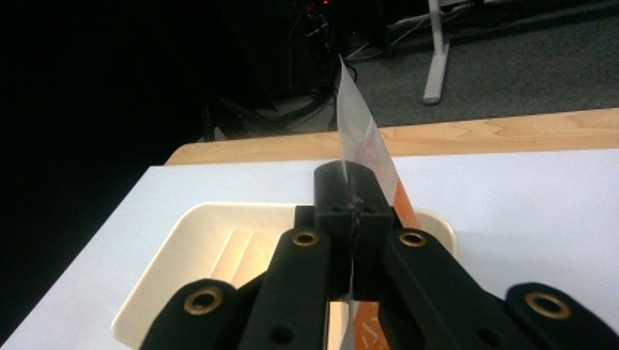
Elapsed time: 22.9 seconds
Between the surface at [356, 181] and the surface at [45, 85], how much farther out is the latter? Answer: The depth offset of the surface at [45, 85] relative to the surface at [356, 181] is 85.7 centimetres.
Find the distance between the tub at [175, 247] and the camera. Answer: The picture puts the tub at [175, 247] at a depth of 28.5 centimetres.
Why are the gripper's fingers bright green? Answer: They aren't green; they're black.
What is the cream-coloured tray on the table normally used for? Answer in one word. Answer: Holding
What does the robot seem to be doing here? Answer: The gripper is holding a thin packet over a cream-coloured tray.
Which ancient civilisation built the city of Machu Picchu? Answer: Machu Picchu was built by the Inca in the 15th century.
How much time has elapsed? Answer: 22.9 seconds
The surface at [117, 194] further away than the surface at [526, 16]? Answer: no
